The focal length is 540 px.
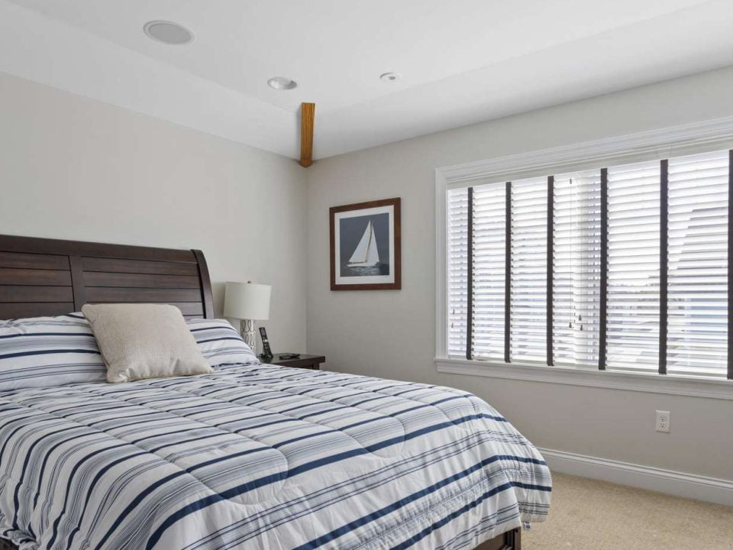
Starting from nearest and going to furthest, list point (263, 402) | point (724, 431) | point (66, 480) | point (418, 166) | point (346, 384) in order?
point (66, 480)
point (263, 402)
point (346, 384)
point (724, 431)
point (418, 166)

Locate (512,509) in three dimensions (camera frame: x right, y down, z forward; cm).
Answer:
(53, 86, 199)

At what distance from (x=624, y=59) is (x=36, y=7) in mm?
2931

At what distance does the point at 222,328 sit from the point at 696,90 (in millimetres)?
2963

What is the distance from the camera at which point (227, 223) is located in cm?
400

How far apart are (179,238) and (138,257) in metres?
0.38

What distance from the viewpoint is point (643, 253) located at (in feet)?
10.3

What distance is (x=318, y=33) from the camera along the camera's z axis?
2.79 metres

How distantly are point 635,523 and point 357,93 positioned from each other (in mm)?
2914

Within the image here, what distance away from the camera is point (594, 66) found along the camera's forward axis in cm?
296

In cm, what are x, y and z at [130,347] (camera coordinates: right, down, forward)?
(-111, 34, 253)

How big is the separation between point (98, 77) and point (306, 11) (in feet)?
4.41

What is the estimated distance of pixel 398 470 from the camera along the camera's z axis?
5.38 ft

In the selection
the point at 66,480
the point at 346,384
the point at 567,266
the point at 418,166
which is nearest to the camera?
the point at 66,480

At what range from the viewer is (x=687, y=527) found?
8.51 feet

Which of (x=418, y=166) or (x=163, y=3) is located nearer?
(x=163, y=3)

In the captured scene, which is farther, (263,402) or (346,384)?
(346,384)

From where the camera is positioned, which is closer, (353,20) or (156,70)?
(353,20)

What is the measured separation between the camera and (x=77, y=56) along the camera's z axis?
2.88 meters

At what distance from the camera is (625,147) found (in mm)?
3179

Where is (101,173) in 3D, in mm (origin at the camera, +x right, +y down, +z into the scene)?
(-1608, -619, 3261)

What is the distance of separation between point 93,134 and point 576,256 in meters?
3.03

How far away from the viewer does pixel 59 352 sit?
2.44 m
